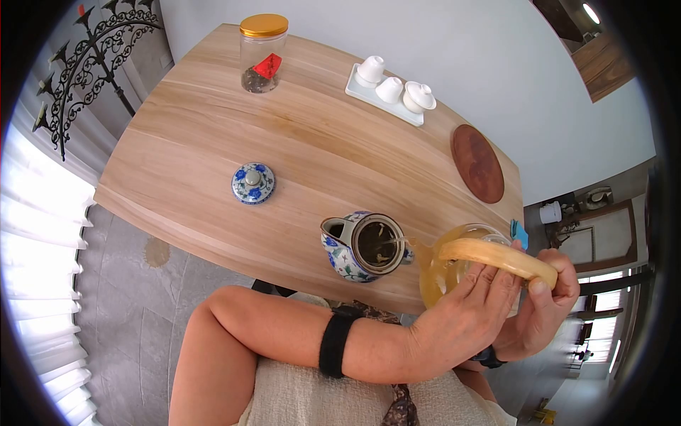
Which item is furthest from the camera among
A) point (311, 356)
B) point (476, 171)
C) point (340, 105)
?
point (476, 171)

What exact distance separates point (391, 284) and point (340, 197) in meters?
0.19

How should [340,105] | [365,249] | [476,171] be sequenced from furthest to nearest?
1. [476,171]
2. [340,105]
3. [365,249]

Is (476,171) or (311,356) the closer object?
(311,356)

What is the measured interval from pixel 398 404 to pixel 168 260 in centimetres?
111.1

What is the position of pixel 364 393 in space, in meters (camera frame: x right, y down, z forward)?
(0.032, 0.168, 0.153)

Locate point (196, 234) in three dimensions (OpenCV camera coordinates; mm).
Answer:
(-215, 31, 302)

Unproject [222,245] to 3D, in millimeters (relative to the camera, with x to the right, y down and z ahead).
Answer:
(-171, 48, 311)

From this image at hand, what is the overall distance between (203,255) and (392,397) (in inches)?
12.63

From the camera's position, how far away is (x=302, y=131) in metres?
0.39

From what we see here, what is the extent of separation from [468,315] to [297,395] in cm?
16.0

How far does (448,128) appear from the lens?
521mm

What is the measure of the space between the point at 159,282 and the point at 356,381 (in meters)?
1.09

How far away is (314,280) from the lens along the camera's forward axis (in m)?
0.34

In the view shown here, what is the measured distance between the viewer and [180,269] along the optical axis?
85.9 cm

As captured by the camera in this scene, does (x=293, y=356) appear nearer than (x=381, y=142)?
Yes

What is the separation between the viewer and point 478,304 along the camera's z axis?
0.14 meters

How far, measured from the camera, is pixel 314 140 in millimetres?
394

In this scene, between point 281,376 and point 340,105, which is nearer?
point 281,376

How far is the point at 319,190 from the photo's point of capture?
374mm

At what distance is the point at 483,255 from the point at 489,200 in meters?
0.48

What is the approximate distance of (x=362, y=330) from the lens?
0.17 m

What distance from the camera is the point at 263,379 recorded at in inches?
6.26
